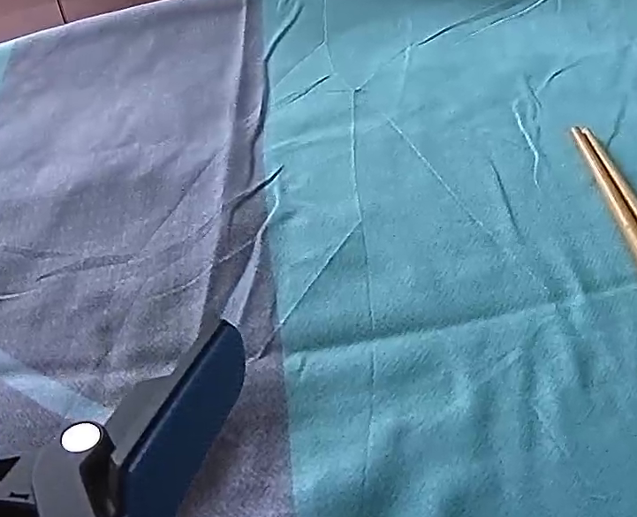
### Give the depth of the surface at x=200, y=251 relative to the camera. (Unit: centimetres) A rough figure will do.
19 centimetres

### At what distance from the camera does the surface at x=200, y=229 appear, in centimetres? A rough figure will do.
19 centimetres

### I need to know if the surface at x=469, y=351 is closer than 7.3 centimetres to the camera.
No

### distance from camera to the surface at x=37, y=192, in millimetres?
217 millimetres

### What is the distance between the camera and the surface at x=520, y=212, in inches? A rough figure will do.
7 inches

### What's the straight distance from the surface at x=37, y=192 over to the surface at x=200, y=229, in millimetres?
88 millimetres

